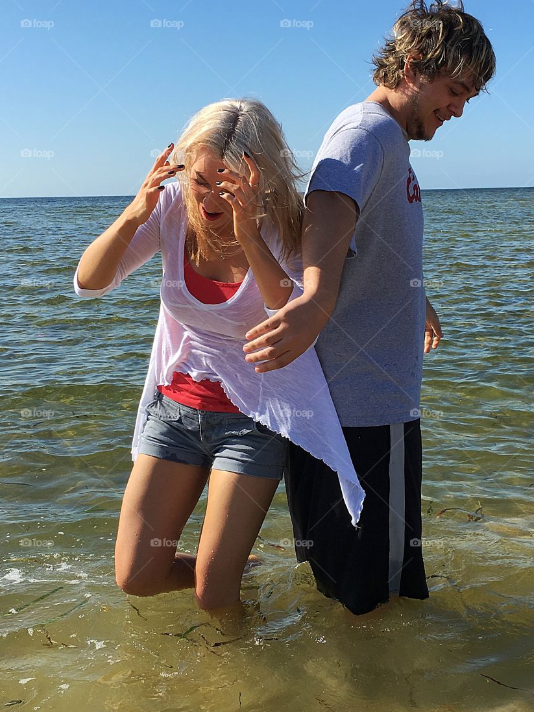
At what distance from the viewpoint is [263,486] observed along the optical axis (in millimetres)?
2975

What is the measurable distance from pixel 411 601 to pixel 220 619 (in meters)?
0.90

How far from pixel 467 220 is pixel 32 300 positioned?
1029 inches

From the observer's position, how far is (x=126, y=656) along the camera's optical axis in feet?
10.2

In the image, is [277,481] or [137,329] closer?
[277,481]

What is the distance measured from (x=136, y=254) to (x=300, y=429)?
0.95 meters

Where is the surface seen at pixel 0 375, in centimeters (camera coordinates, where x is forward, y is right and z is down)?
(765, -270, 20)

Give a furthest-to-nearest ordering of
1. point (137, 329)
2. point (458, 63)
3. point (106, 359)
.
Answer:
point (137, 329), point (106, 359), point (458, 63)

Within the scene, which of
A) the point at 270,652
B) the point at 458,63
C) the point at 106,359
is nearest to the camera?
the point at 458,63

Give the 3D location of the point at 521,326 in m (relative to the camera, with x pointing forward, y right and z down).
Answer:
(9.75, 3.34, -0.38)

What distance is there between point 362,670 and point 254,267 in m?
1.66

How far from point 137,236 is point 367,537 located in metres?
1.47

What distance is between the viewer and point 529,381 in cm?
729

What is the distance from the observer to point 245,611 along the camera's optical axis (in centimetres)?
337

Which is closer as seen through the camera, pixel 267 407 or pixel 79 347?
pixel 267 407

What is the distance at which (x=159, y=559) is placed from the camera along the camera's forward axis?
312 centimetres

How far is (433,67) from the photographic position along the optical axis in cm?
262

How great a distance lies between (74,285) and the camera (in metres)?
3.06

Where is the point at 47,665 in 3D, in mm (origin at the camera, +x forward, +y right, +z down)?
(3027, -888, 1254)

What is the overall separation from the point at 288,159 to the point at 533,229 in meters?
25.7

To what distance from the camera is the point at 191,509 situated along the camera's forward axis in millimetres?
3182

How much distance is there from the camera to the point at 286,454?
3040 mm

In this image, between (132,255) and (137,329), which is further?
(137,329)
